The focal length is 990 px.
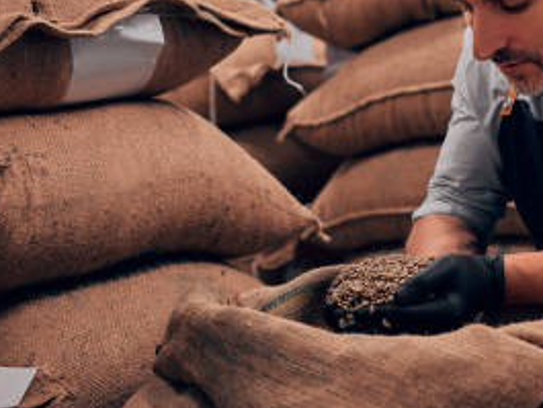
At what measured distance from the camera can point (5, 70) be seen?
140cm

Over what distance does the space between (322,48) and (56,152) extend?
4.75 feet

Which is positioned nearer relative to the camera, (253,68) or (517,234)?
(517,234)

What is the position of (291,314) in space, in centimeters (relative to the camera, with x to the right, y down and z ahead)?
(3, 13, 117)

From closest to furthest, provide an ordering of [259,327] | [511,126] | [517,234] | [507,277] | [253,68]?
[259,327] < [507,277] < [511,126] < [517,234] < [253,68]

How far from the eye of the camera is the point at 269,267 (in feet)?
8.16

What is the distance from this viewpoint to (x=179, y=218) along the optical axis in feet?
5.18

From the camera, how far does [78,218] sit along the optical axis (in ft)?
4.67

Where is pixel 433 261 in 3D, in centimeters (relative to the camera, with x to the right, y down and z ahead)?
(20, 7, 118)

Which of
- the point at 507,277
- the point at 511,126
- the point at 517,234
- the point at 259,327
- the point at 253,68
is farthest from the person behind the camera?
the point at 253,68

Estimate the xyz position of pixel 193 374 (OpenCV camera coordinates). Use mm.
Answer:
(-83, 184, 1095)

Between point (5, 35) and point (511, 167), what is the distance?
73 centimetres

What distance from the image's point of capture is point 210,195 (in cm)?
162

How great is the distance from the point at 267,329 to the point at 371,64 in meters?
1.42

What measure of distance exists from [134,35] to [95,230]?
0.31m

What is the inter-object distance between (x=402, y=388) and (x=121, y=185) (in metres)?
0.71

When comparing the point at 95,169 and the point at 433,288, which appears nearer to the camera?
the point at 433,288

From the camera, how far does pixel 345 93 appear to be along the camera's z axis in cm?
236

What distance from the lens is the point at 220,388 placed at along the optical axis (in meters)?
1.03

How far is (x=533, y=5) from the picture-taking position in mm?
1204

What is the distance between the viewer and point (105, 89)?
5.17ft

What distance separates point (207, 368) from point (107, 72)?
2.10 ft
